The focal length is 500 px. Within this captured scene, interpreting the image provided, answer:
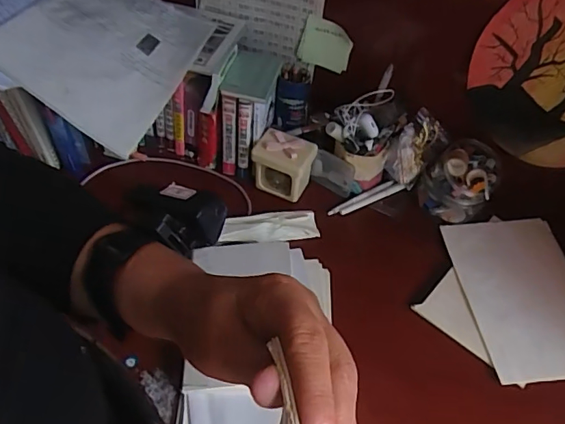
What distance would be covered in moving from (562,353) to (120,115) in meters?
0.67

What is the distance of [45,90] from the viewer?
1.974 feet

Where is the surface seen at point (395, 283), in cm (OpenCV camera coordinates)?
(17.0, 10.8, 74.4)

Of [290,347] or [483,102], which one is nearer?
[290,347]

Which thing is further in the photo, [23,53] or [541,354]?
[541,354]

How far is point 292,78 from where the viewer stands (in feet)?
2.71

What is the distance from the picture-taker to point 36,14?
2.148ft

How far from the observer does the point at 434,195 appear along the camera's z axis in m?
0.82

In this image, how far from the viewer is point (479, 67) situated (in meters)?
0.75

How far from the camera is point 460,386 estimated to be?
2.122ft

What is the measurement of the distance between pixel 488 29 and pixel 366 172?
28.3cm

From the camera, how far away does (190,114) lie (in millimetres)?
826

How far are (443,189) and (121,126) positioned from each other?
1.681ft

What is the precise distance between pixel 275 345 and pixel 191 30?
670 millimetres

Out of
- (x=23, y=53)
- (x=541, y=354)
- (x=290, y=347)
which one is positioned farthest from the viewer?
(x=541, y=354)

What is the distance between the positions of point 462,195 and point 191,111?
45.8cm

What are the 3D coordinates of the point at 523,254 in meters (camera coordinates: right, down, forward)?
(0.385, 0.068, 0.779)

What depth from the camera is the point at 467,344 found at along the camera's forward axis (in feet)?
2.24

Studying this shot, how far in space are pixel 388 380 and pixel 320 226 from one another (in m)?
0.27

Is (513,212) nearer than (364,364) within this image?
No

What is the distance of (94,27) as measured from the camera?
0.71 m

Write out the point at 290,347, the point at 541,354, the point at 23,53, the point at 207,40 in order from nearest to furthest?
the point at 290,347, the point at 23,53, the point at 541,354, the point at 207,40

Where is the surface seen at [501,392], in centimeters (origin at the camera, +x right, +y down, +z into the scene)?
(29.0, 23.9, 64.5)
